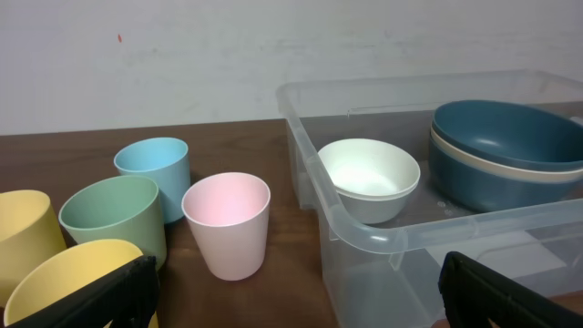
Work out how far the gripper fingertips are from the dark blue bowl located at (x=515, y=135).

The dark blue bowl located at (x=515, y=135) is 41.1cm away.

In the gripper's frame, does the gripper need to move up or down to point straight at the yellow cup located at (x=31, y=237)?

For pointing at the yellow cup located at (x=31, y=237), the required vertical shift in the gripper's frame is down.

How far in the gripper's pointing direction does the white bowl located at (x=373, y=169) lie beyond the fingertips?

27.7cm or so.

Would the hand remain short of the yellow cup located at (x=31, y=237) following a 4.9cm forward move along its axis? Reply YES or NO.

YES

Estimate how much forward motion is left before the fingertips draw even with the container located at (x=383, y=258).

4.8cm forward.

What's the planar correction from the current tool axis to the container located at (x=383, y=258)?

To center the container located at (x=383, y=258) on the tool axis, the gripper moves 4.9cm right and 4.2cm down.

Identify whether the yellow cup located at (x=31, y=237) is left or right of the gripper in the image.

Easy: left.

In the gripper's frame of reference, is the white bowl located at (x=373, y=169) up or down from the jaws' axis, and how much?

The gripper's vertical error to the white bowl located at (x=373, y=169), expressed in its own frame, is 10.6cm down.

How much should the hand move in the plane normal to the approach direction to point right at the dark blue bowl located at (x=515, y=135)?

To line the gripper up with the dark blue bowl located at (x=515, y=135) in its own frame, it should move 28.7cm right and 6.1cm down.

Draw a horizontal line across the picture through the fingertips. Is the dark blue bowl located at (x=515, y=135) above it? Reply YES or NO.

YES.

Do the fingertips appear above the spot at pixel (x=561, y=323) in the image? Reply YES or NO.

YES.

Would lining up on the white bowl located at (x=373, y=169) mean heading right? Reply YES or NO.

YES

